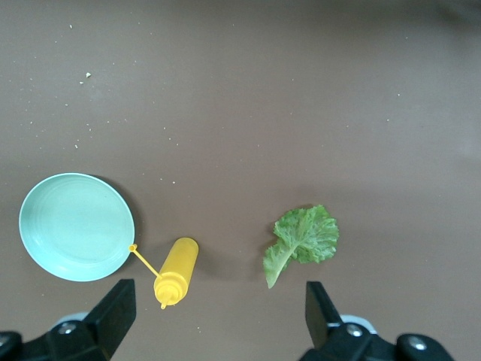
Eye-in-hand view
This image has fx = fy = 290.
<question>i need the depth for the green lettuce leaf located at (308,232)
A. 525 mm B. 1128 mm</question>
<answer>A. 525 mm</answer>
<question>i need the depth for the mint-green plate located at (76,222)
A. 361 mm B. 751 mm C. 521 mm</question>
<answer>C. 521 mm</answer>
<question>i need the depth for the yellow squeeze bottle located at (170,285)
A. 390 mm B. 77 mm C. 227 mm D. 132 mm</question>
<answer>A. 390 mm</answer>
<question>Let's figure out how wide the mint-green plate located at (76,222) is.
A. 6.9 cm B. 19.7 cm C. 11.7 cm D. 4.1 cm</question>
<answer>B. 19.7 cm</answer>
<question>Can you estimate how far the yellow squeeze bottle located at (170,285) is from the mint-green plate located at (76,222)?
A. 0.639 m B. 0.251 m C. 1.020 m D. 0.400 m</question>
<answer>B. 0.251 m</answer>
